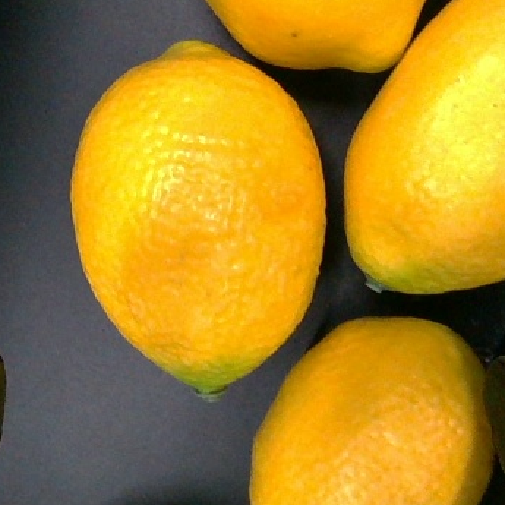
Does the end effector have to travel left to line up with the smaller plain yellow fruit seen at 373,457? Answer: Nope
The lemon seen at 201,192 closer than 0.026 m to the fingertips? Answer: Nope
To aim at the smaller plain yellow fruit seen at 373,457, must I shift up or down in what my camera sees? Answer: Down
